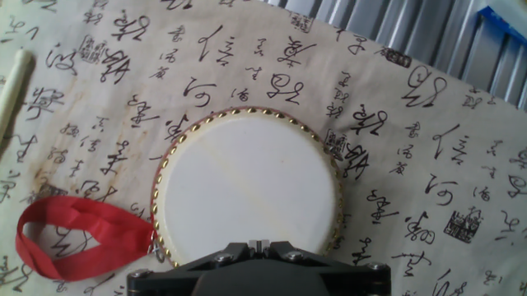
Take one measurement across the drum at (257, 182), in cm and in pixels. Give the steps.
Real span: about 15.5 cm
Edges: (152, 191), (339, 176)
Span in pixels = sqrt((339 - 152)^2 + (191 - 176)^2) = 188 px
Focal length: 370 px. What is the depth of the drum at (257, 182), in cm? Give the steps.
Depth = focal length * real span / span in pixels = 370 * 15.5 / 188 = 30.5 cm
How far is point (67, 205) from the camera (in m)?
0.393
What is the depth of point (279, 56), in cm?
42.9
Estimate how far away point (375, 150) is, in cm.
42.3
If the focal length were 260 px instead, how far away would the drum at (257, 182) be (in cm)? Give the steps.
Depth = focal length * real span / span in pixels = 260 * 15.5 / 188 = 21.4 cm
